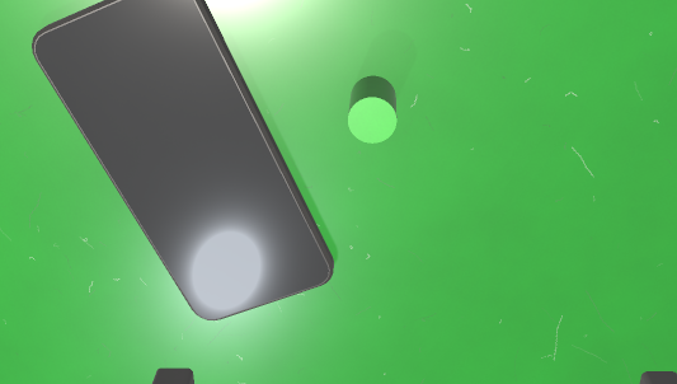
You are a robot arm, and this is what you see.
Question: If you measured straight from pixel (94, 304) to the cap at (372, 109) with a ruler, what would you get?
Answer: Straight line: 17.3cm.

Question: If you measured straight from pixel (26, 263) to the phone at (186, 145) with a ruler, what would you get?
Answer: Straight line: 10.5cm.

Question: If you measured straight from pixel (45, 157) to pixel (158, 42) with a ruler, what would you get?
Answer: Straight line: 7.8cm.

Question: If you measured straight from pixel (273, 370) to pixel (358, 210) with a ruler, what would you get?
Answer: Straight line: 10.1cm.

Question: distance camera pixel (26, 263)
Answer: 35.9cm, roughly.

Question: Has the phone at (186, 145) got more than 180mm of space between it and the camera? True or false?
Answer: True.

